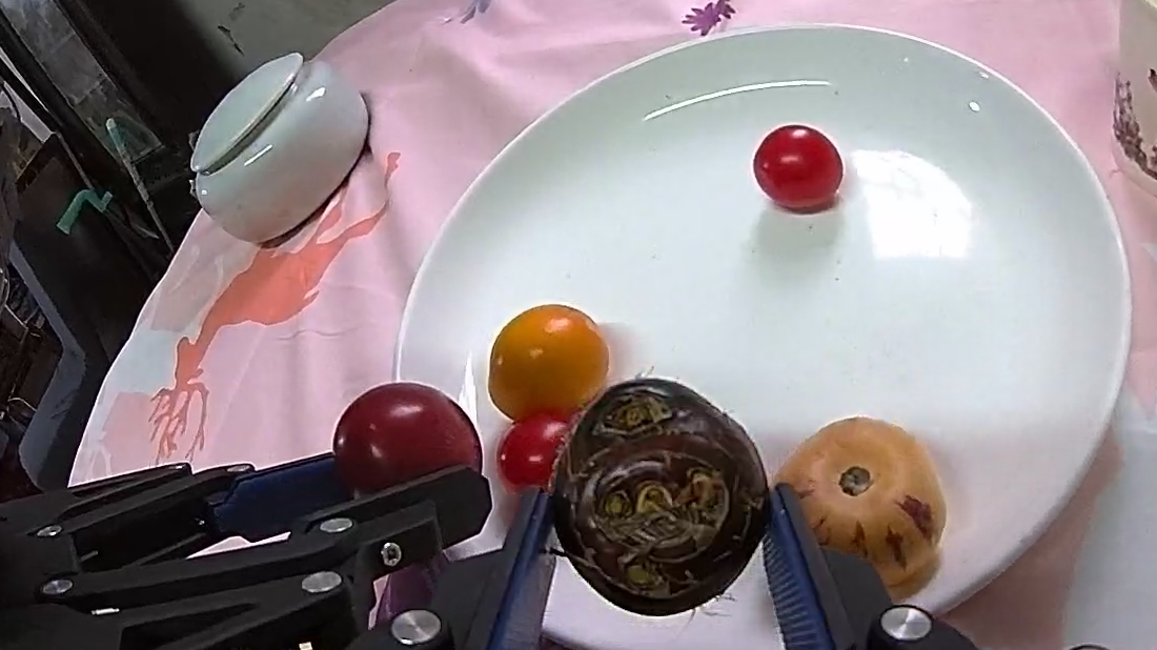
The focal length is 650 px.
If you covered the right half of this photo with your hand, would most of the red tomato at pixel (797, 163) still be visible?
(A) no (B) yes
A
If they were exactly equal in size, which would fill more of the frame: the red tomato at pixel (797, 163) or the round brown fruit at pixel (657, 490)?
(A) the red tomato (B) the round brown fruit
B
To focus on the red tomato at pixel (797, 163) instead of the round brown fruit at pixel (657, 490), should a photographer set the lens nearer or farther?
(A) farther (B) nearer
A
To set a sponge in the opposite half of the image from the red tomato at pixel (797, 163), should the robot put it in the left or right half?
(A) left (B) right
A
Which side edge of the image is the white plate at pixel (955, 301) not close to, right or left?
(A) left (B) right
A
